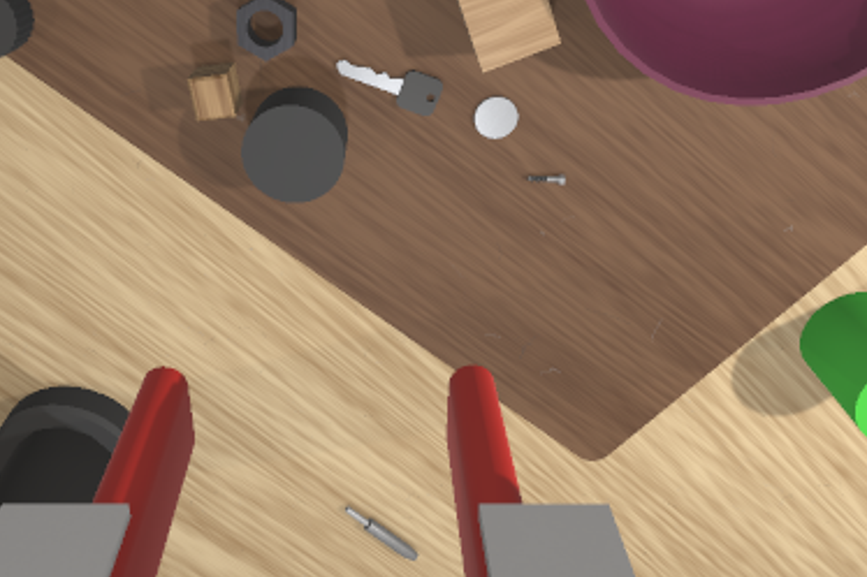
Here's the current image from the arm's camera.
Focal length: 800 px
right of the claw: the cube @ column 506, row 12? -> yes
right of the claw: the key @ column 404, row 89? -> yes
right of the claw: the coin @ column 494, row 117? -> yes
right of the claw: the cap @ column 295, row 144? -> no
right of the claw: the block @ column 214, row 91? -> no
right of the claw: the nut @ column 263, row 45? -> no
